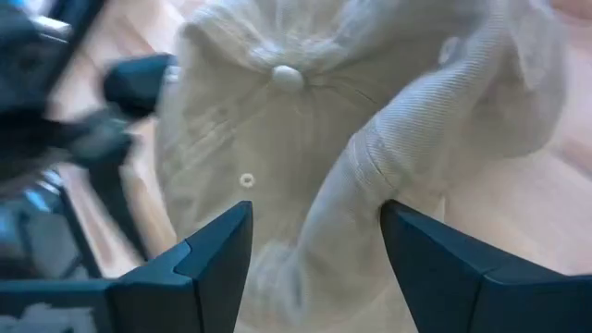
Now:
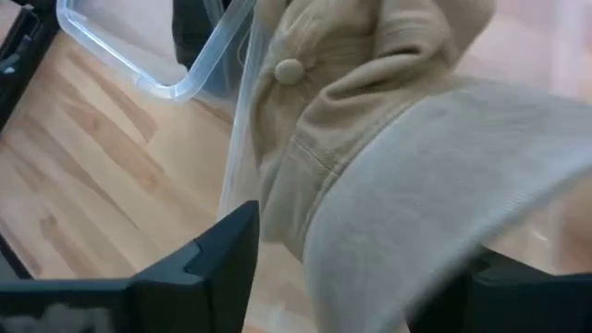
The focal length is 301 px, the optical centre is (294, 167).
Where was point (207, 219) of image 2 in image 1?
hidden
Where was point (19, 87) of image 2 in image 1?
out of view
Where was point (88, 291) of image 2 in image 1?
on the gripper
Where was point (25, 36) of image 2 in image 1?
out of view
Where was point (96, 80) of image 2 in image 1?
out of view
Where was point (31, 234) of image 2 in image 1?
hidden
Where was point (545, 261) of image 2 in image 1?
out of view
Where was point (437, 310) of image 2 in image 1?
on the gripper
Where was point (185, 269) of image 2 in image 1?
on the gripper
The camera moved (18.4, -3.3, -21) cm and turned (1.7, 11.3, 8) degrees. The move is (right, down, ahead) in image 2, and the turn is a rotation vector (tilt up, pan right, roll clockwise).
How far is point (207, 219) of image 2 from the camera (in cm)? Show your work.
Same point in image 1: hidden, so can't triangulate
Depth ~ 38.0 cm
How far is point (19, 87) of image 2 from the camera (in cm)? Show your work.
Same point in image 1: out of view, so can't triangulate
Depth ~ 51.1 cm
